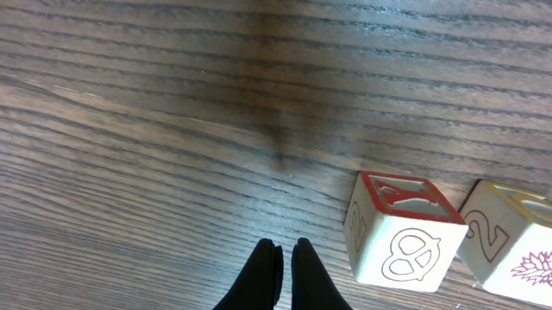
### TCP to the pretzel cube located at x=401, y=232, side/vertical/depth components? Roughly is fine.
Right 4 cm; up 1 cm; back 0 cm.

